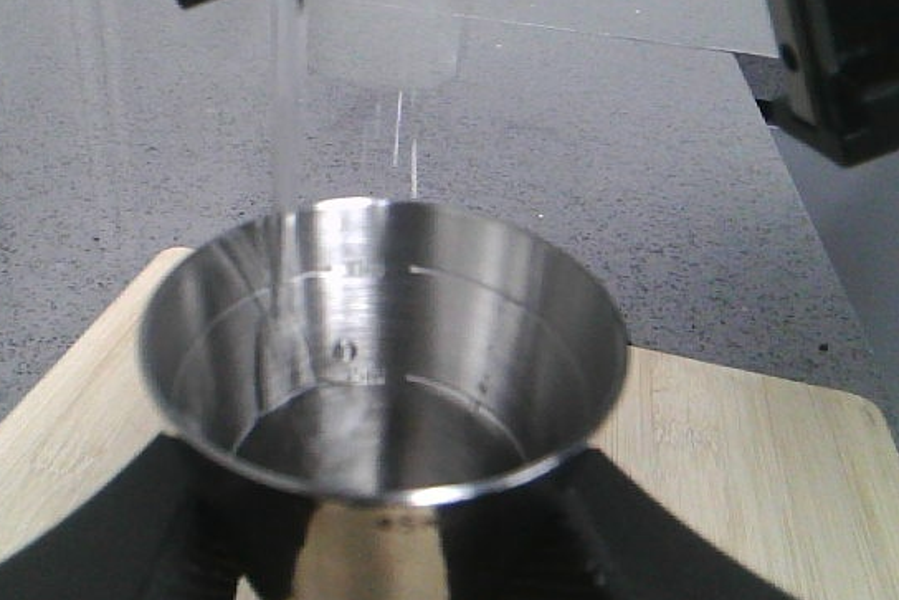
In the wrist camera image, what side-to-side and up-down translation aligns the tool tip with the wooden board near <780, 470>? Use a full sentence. The lateral and vertical move bringing the gripper in line with the wooden board near <780, 470> is 132 mm right and 105 mm down.
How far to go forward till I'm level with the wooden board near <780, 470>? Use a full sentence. To be level with the wooden board near <780, 470>, the gripper must still advance 114 mm.
